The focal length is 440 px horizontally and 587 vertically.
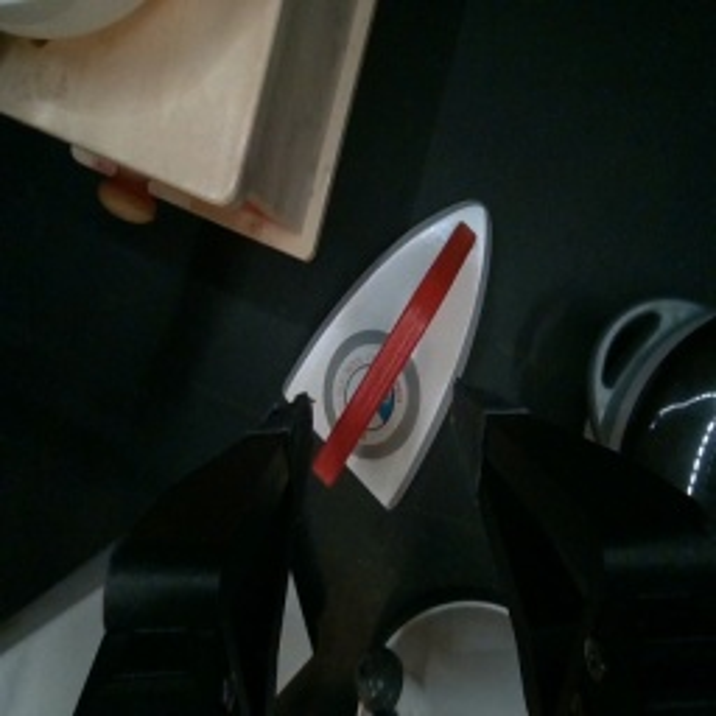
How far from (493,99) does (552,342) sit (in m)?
0.10

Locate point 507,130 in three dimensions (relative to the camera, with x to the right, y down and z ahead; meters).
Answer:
(0.077, -0.088, 0.228)

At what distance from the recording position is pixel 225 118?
0.429 ft

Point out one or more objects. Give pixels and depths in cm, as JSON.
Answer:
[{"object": "iron", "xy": [390, 359], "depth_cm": 17.0}]

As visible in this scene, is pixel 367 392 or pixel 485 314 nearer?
pixel 367 392

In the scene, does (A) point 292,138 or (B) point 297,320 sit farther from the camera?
(B) point 297,320

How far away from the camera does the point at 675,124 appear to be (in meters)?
0.22

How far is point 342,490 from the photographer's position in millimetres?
241

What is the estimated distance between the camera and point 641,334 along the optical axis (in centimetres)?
18.2

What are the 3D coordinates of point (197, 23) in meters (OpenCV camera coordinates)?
(-0.049, -0.075, 0.131)

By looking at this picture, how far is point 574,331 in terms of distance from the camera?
8.85 inches

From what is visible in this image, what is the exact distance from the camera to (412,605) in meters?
0.23

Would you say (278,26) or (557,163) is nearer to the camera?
(278,26)

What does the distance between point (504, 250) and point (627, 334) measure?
68 millimetres

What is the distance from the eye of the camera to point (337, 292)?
0.789ft

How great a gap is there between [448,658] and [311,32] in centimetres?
23.2

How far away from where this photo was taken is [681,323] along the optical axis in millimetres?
176

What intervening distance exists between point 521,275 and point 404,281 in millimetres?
63
